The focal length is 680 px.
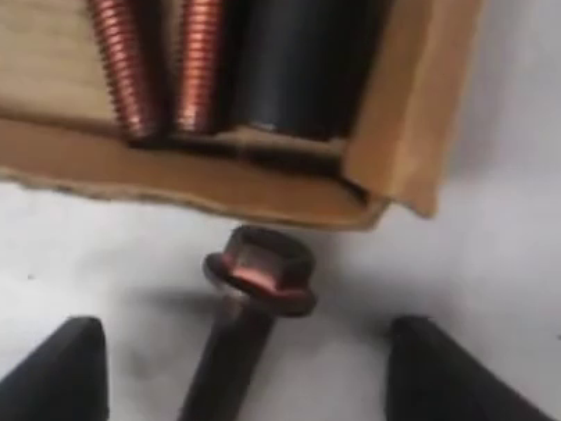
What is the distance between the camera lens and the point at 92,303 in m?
0.132

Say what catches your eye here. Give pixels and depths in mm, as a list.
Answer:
- cardboard box [68, 150]: 109 mm
- copper-coloured bolt [222, 382]: 121 mm

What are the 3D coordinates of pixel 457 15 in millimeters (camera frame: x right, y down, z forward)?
(21, -23, 82)

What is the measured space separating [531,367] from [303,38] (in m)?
0.070

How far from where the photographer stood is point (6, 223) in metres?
0.133

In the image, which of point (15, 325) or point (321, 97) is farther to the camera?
point (15, 325)

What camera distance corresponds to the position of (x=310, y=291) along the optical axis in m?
0.117

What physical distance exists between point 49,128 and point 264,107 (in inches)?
1.74

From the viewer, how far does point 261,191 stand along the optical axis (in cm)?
9.9

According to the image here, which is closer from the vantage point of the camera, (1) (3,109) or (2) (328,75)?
(2) (328,75)

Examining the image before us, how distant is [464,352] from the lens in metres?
0.104

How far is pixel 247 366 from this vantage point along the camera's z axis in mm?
122

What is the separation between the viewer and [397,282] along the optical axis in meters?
0.126

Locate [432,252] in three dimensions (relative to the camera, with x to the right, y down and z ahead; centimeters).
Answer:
(2.7, 0.7, 12.5)

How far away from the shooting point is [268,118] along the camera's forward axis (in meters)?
0.108

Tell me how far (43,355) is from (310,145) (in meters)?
0.056

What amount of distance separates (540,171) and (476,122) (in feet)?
0.045

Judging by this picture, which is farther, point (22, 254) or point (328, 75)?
point (22, 254)
